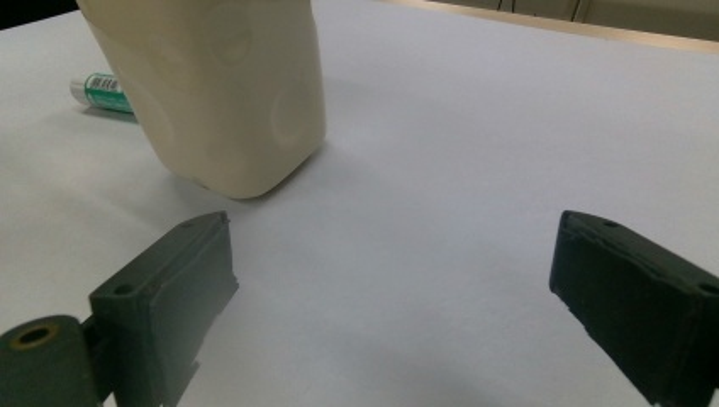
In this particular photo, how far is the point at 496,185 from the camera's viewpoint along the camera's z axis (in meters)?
0.20

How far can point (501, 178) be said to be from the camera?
204 millimetres

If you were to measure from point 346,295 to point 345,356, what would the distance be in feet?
0.09

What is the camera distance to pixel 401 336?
141 millimetres

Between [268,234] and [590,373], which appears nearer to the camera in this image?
[590,373]

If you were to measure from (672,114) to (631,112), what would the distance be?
25 millimetres

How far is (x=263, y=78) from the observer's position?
160 mm

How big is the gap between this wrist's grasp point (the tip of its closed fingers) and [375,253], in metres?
0.06

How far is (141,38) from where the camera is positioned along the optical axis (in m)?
0.14

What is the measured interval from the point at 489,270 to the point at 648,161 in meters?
0.13

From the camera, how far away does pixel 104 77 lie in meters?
0.26

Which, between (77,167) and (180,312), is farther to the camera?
(77,167)

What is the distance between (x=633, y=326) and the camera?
73 millimetres

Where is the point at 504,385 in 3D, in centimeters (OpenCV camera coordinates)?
(5.1, 6.3, 12.7)

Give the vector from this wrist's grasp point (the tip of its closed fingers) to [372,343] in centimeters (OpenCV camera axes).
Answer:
(-0.4, 4.5, 2.8)

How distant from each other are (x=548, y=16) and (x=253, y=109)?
1.45m

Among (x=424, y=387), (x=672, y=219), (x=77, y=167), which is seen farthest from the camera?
(x=77, y=167)

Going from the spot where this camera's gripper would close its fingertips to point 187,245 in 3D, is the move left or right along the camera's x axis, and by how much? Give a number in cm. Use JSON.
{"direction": "left", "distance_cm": 4.1}

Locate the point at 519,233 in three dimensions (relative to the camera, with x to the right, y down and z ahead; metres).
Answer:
(0.077, 0.014, 0.175)

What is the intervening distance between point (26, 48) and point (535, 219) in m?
0.51

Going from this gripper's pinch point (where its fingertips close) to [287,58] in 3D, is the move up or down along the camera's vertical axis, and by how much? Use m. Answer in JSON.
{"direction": "up", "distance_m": 0.075}

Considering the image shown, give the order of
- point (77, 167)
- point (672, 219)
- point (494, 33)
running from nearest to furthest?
1. point (672, 219)
2. point (77, 167)
3. point (494, 33)

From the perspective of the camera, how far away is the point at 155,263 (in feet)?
0.21

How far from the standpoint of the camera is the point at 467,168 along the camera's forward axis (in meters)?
0.21

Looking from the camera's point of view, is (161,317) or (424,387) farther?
(424,387)

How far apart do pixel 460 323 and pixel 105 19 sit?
18.5 centimetres

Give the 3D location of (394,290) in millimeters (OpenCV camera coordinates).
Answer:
(15, 37, 156)
